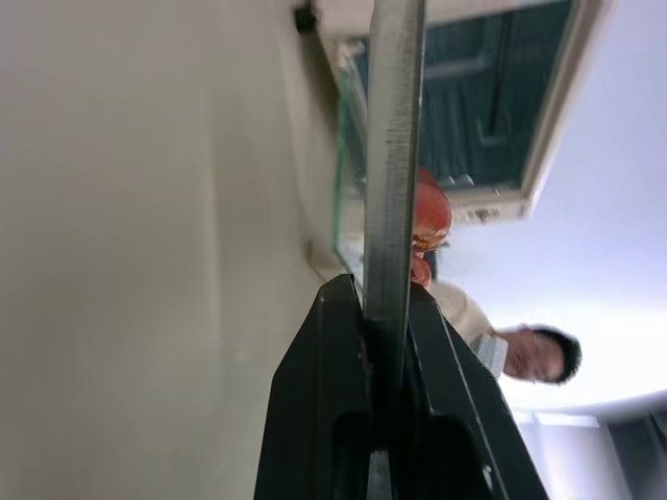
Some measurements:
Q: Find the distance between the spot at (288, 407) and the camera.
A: 2.4 inches.
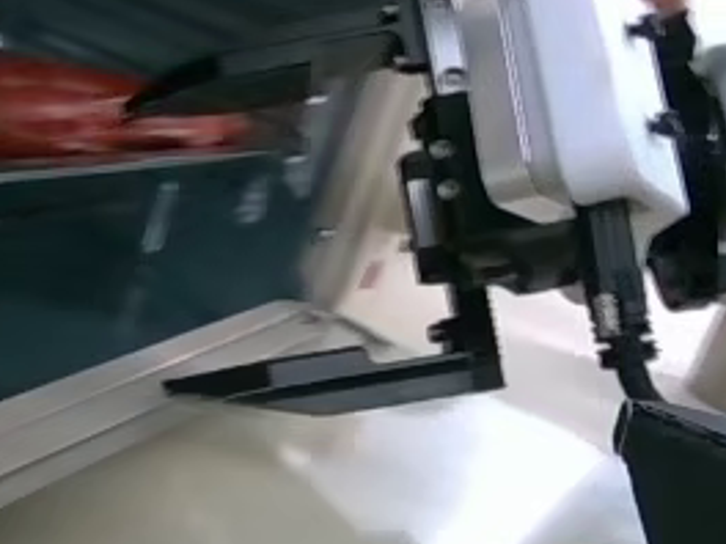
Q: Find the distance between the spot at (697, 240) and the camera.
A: 11.1 inches.
